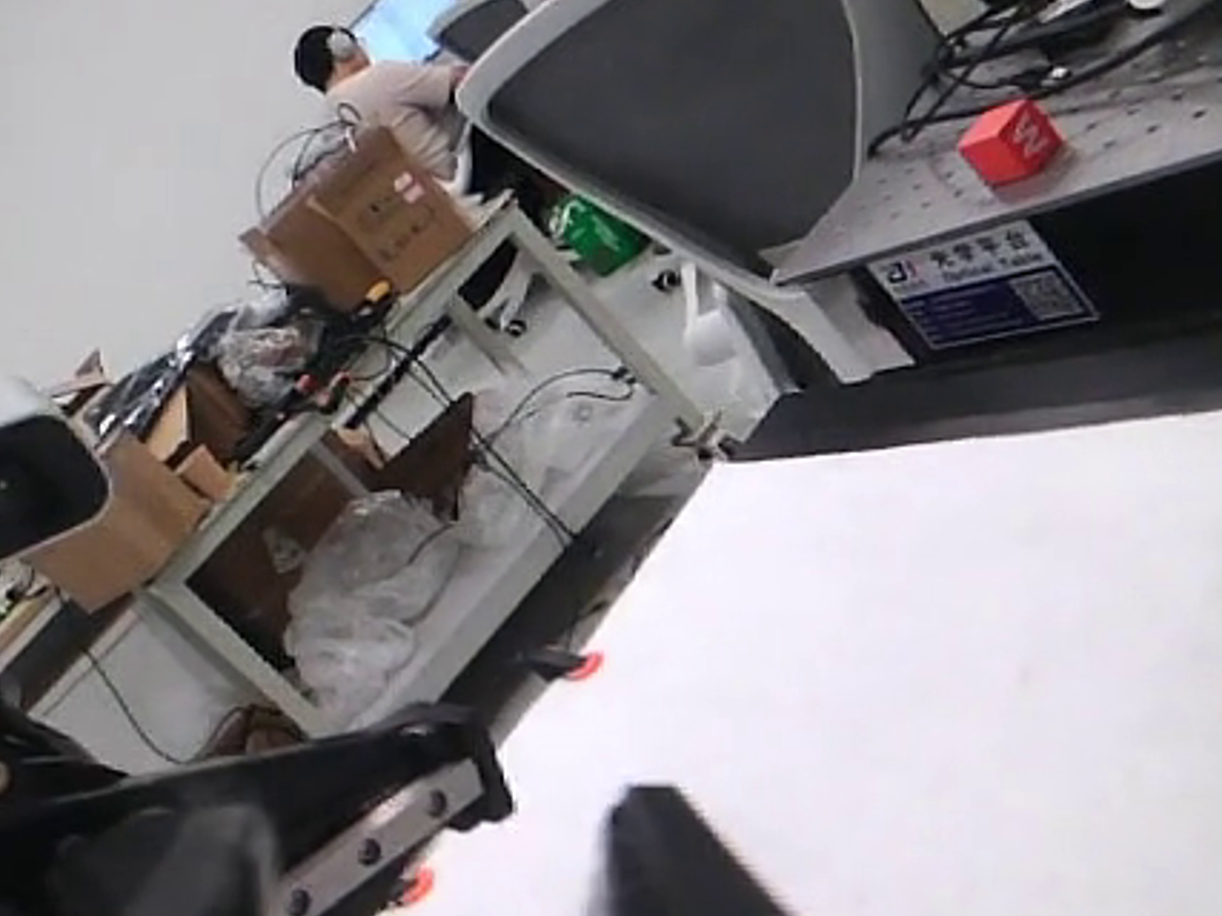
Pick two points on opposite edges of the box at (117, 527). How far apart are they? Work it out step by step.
Physical size ≈ 26.1 cm
Edge pixels: (63, 593), (167, 468)
Size in pixels = √((167 - 63)² + (593 - 468)²) = 163 px
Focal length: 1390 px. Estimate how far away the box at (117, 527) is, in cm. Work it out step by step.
Distance = focal length × physical size / size in pixels = 1390 × 26.1 / 163 = 222.6 cm
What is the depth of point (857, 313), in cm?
84.5
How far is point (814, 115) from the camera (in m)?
1.247
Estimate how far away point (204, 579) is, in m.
2.596
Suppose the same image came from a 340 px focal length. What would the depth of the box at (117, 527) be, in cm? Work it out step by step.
Distance = focal length × physical size / size in pixels = 340 × 26.1 / 163 = 54.4 cm
